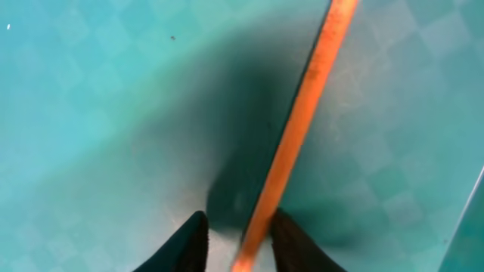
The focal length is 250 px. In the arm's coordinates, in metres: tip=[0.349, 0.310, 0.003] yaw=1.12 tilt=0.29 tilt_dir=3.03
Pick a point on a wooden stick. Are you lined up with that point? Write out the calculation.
Wooden stick: pixel (281, 165)
Where the gripper would land: (240, 219)
Gap right in the picture ≈ 0.016 m
Gap up in the picture ≈ 0.023 m
Picture right, in the arm's axes = (cos(yaw), sin(yaw)) = (cos(1.12), sin(1.12)) = (0.436, 0.900)
Picture up, in the arm's axes = (-sin(yaw), cos(yaw)) = (-0.900, 0.436)
Move = gap right × picture right + gap up × picture up = 0.016 × (0.436, 0.900) + 0.023 × (-0.900, 0.436) = (-0.014, 0.024) m
New position = tip + move = (0.349, 0.310) + (-0.014, 0.024) = (0.335, 0.334) m
Length of the move = √((-0.014)² + 0.024²) = 0.028 m
Lined up (within 0.02 m)? 0.028 ≥ 0.02, so no
